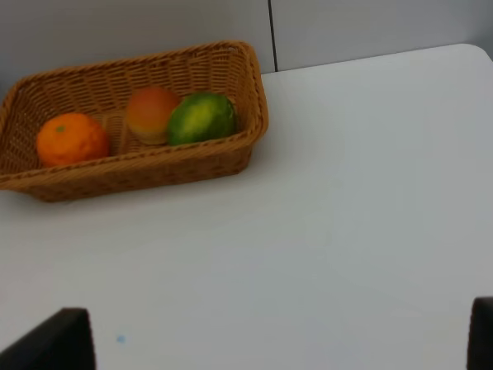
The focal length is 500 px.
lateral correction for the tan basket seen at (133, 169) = left
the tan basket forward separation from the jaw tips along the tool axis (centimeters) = 36
